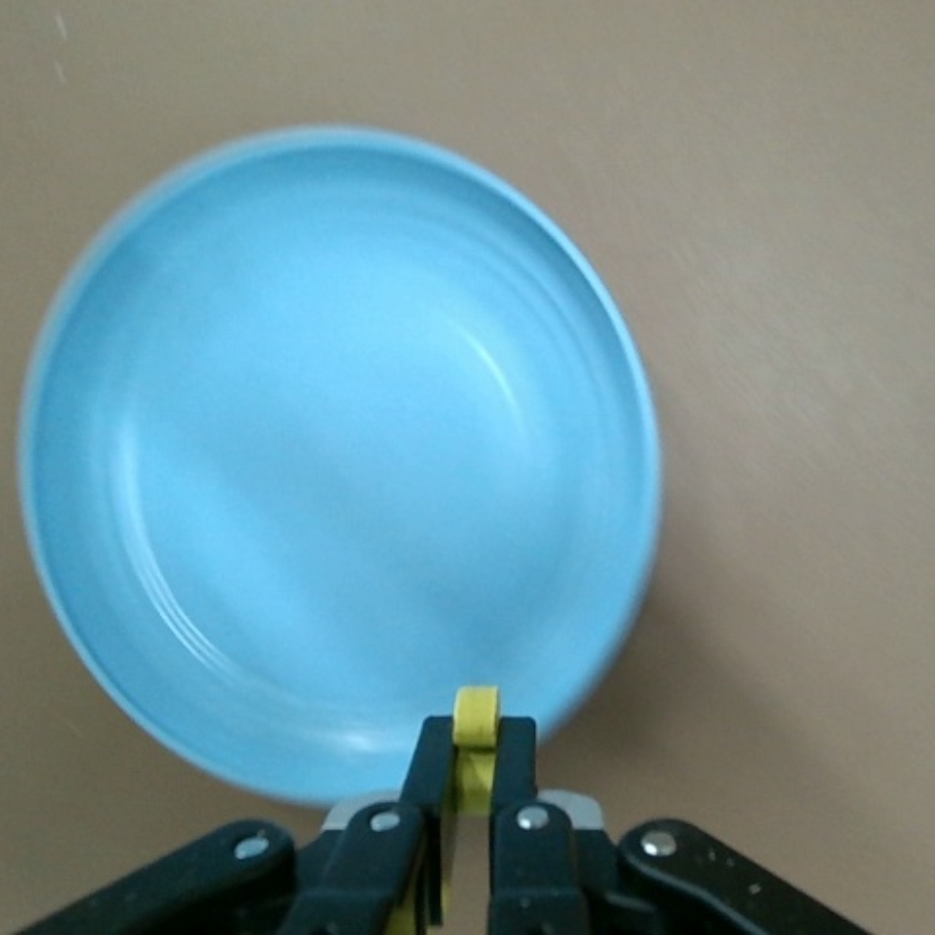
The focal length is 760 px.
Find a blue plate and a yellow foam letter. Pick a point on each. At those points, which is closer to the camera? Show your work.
Blue plate: at (339, 458), depth ≈ 24.0 cm
Yellow foam letter: at (474, 719), depth ≈ 15.1 cm
Depths: 15.1 < 24.0
Closer to the camera: yellow foam letter
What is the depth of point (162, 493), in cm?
24.9
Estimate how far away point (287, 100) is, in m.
0.24
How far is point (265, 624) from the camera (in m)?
0.25
